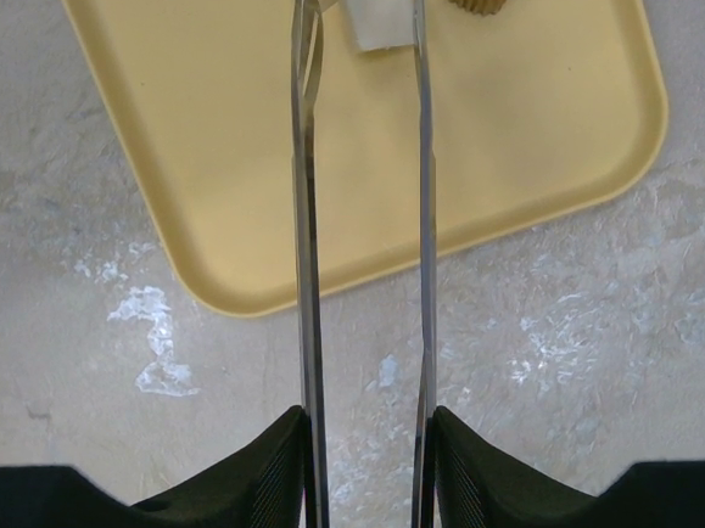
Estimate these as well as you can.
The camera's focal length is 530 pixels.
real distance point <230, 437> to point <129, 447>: 5.6 cm.
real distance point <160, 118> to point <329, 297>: 11.2 cm.
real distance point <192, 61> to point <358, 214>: 10.0 cm.
